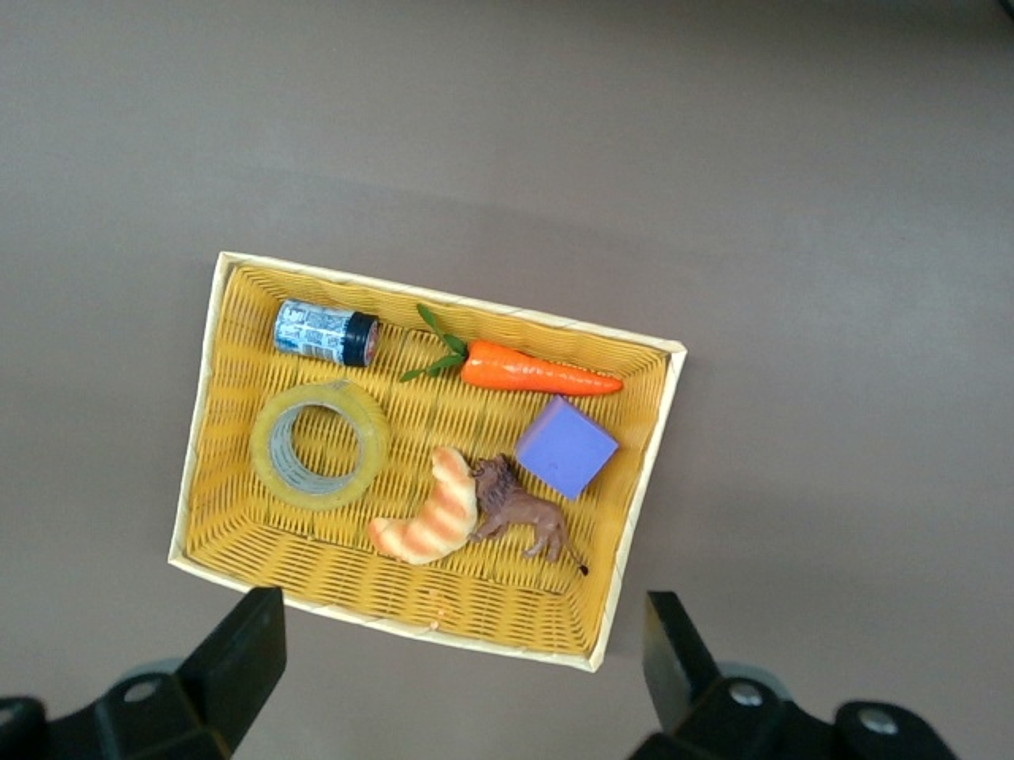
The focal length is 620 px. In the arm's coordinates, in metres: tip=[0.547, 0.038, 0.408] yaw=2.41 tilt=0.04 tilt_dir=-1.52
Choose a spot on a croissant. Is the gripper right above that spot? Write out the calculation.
Croissant: pixel (426, 513)
Going straight down, the gripper lands at: (508, 409)
Error right in the picture: about -0.074 m
Error up in the picture: about -0.090 m
Picture right, in the arm's axes = (cos(yaw), sin(yaw)) = (cos(2.41), sin(2.41)) = (-0.744, 0.668)
Picture up, in the arm's axes = (-sin(yaw), cos(yaw)) = (-0.668, -0.744)
Move = error right * picture right + error up * picture up = -0.074 * (-0.744, 0.668) + (-0.090) * (-0.668, -0.744) = (0.115, 0.018) m
New position = tip + move = (0.547, 0.038) + (0.115, 0.018) = (0.662, 0.056) m
Distance to move = sqrt(0.115^2 + 0.018^2) = 0.116 m
Lined up (within 0.02 m)? 0.116 >= 0.02, so no
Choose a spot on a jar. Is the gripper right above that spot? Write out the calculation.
Jar: pixel (324, 333)
Going straight down, the gripper lands at: (508, 409)
Error right in the picture: about -0.152 m
Error up in the picture: about 0.072 m
Picture right, in the arm's axes = (cos(yaw), sin(yaw)) = (cos(2.41), sin(2.41)) = (-0.744, 0.668)
Picture up, in the arm's axes = (-sin(yaw), cos(yaw)) = (-0.668, -0.744)
Move = error right * picture right + error up * picture up = -0.152 * (-0.744, 0.668) + 0.072 * (-0.668, -0.744) = (0.065, -0.155) m
New position = tip + move = (0.547, 0.038) + (0.065, -0.155) = (0.612, -0.117) m
Distance to move = sqrt(0.065^2 + (-0.155)^2) = 0.168 m
Lined up (within 0.02 m)? 0.168 >= 0.02, so no
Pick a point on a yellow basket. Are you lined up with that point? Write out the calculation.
Yellow basket: pixel (200, 440)
Going straight down, the gripper lands at: (508, 409)
Error right in the picture: about -0.263 m
Error up in the picture: about -0.018 m
Picture right, in the arm's axes = (cos(yaw), sin(yaw)) = (cos(2.41), sin(2.41)) = (-0.744, 0.668)
Picture up, in the arm's axes = (-sin(yaw), cos(yaw)) = (-0.668, -0.744)
Move = error right * picture right + error up * picture up = -0.263 * (-0.744, 0.668) + (-0.018) * (-0.668, -0.744) = (0.208, -0.162) m
New position = tip + move = (0.547, 0.038) + (0.208, -0.162) = (0.755, -0.124) m
Distance to move = sqrt(0.208^2 + (-0.162)^2) = 0.264 m
Lined up (within 0.02 m)? 0.264 >= 0.02, so no
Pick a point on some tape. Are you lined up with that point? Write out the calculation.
Tape: pixel (317, 444)
Going straight down, the gripper lands at: (508, 409)
Error right in the picture: about -0.179 m
Error up in the picture: about -0.032 m
Picture right, in the arm's axes = (cos(yaw), sin(yaw)) = (cos(2.41), sin(2.41)) = (-0.744, 0.668)
Picture up, in the arm's axes = (-sin(yaw), cos(yaw)) = (-0.668, -0.744)
Move = error right * picture right + error up * picture up = -0.179 * (-0.744, 0.668) + (-0.032) * (-0.668, -0.744) = (0.155, -0.096) m
New position = tip + move = (0.547, 0.038) + (0.155, -0.096) = (0.702, -0.058) m
Distance to move = sqrt(0.155^2 + (-0.096)^2) = 0.182 m
Lined up (within 0.02 m)? 0.182 >= 0.02, so no
